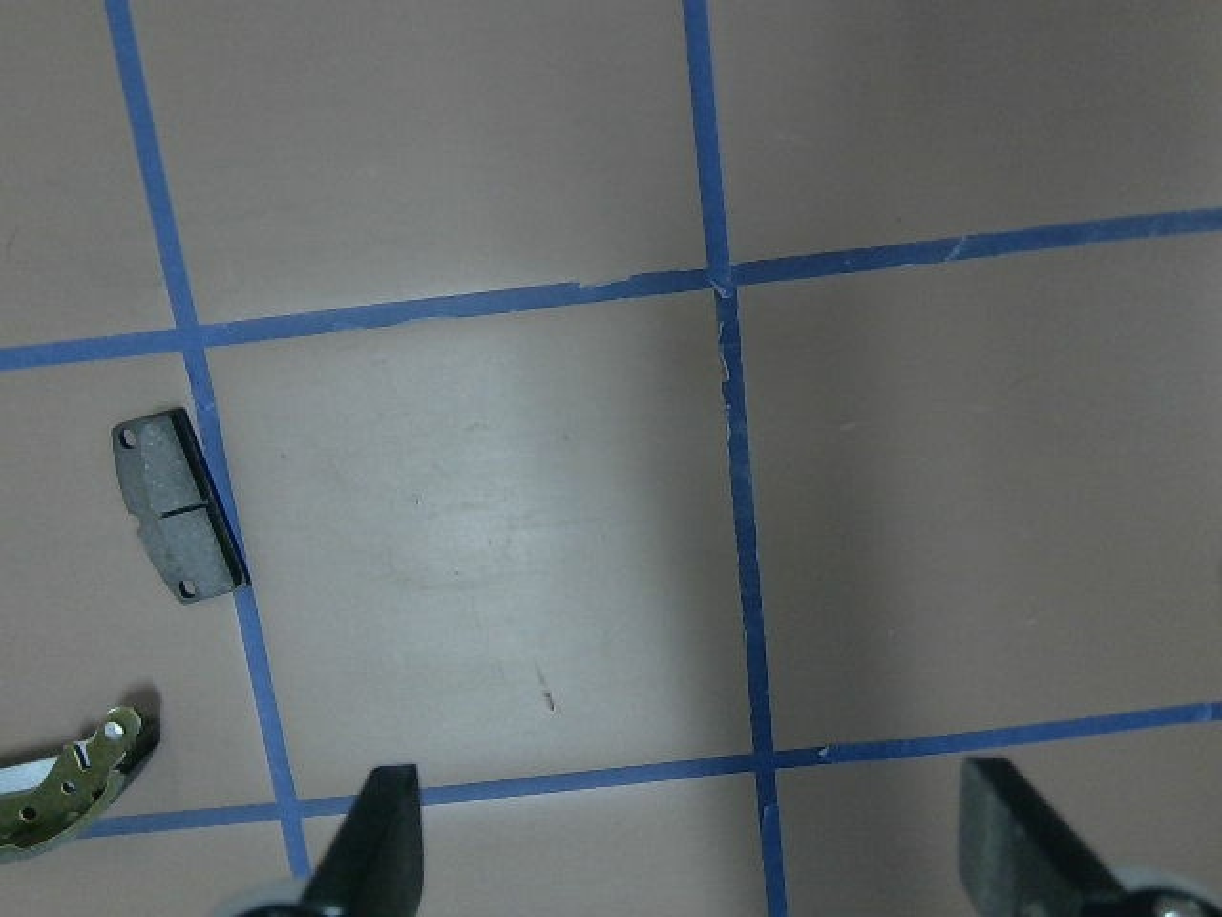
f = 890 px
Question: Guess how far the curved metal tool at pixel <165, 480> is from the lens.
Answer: 401 mm

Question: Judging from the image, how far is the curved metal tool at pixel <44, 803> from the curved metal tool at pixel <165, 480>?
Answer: 171 mm

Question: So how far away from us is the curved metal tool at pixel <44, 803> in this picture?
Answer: 422 mm

